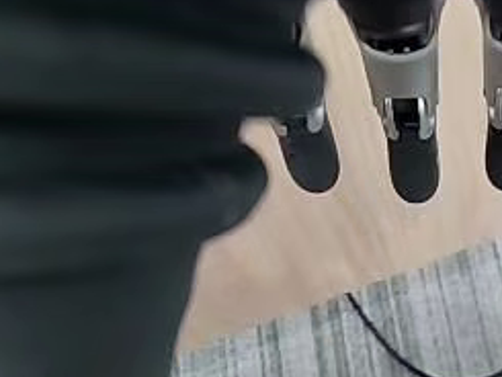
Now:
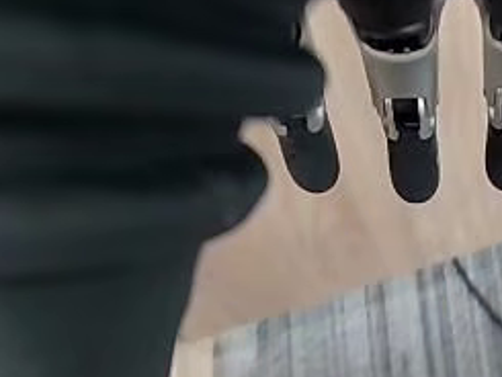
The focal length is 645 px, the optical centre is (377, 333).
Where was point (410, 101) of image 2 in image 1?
on the gripper
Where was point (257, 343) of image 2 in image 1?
out of view
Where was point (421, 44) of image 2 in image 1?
on the gripper
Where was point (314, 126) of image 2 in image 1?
on the gripper
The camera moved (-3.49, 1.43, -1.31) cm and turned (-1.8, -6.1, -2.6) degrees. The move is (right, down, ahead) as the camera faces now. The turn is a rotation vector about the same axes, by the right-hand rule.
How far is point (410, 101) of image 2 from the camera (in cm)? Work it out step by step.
In image 1: it moves with the camera, so can't triangulate
Estimated depth ≈ 15.0 cm
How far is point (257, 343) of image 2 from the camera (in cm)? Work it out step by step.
In image 1: out of view, so can't triangulate
Estimated depth ≈ 66.4 cm
